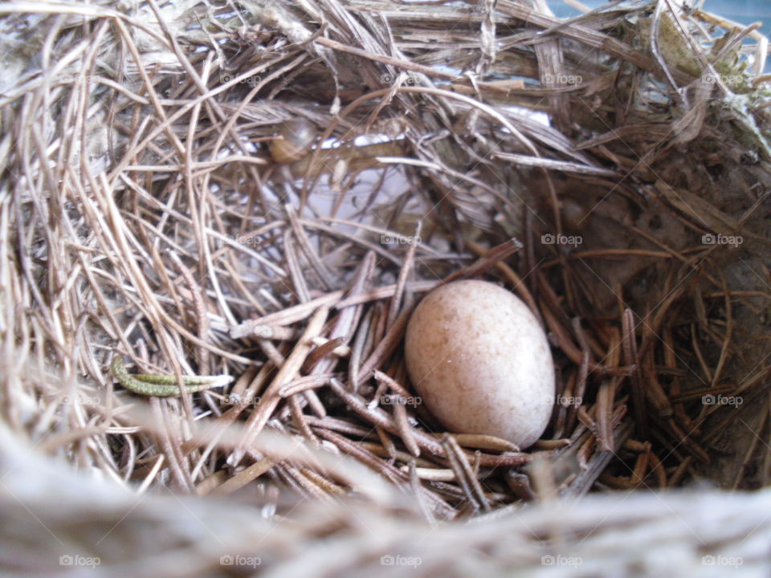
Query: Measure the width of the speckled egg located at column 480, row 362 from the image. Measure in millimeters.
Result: 14 mm
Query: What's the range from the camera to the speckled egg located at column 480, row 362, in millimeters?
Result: 67 mm
